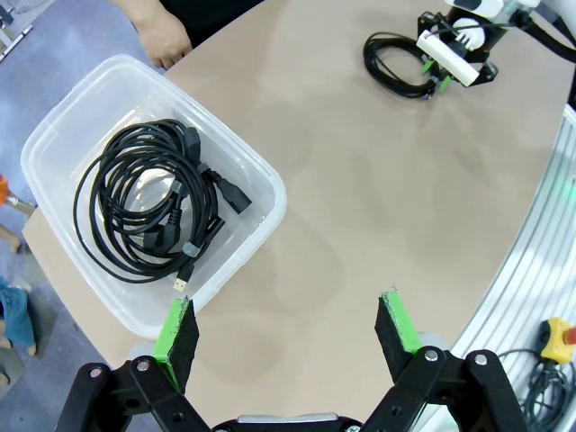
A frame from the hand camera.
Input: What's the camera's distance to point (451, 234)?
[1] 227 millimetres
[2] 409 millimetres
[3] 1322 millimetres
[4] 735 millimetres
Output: 2
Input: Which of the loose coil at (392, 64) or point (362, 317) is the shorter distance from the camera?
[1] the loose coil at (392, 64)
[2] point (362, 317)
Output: 2
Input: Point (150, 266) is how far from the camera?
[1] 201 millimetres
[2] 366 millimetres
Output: 2
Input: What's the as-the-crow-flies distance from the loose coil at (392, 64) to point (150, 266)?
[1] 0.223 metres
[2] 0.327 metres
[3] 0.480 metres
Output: 3
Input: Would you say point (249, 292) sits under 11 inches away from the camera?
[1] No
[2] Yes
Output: 1
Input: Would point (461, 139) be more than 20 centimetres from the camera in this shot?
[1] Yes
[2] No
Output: 1
